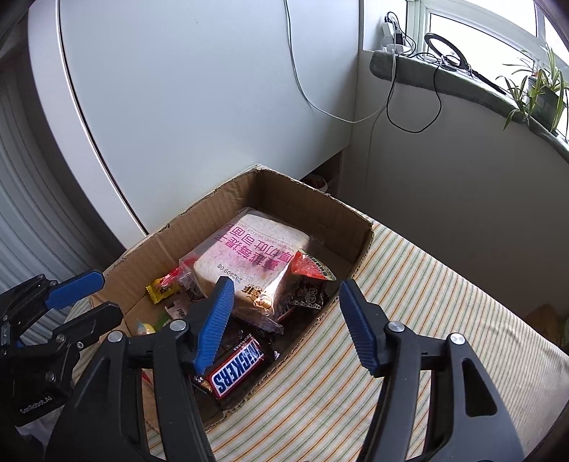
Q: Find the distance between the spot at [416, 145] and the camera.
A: I'd say 49.0 cm.
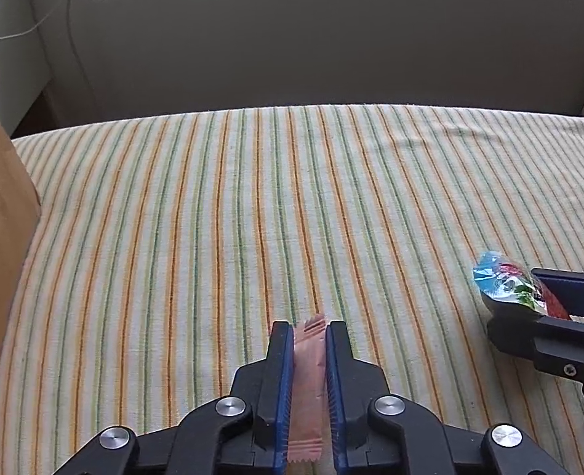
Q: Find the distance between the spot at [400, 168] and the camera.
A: I'd say 19.3 cm.
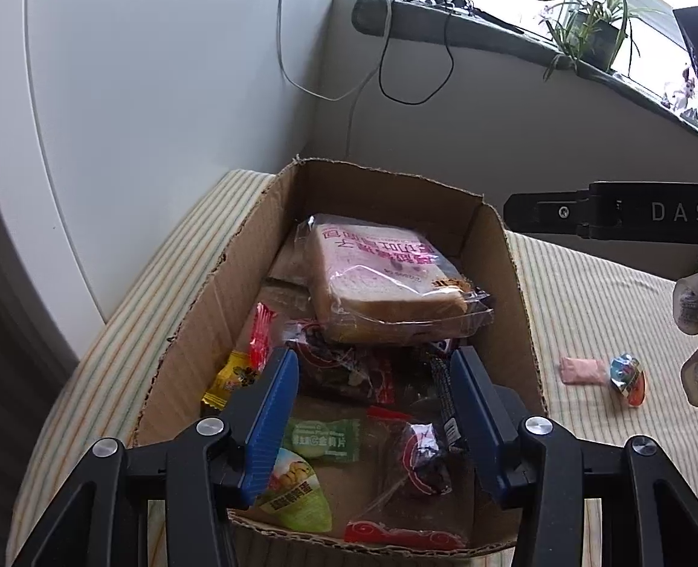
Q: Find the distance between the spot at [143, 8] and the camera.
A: I'd say 16.0 cm.
